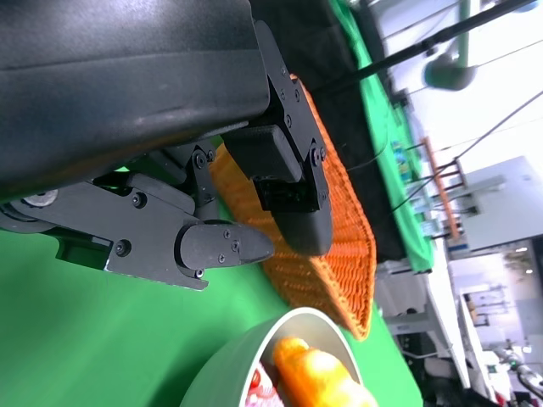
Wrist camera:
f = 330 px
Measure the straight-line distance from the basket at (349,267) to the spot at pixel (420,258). 64.7 cm
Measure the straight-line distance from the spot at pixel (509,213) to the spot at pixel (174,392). 145.9 cm
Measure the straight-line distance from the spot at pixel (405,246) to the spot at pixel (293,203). 98.1 cm
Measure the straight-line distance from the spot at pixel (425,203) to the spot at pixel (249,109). 105.2 cm
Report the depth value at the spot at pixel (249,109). 8.3 cm
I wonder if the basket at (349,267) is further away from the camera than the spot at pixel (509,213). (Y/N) N
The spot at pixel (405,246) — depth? 102.7 cm
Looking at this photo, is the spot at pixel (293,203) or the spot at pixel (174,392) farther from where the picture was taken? the spot at pixel (174,392)
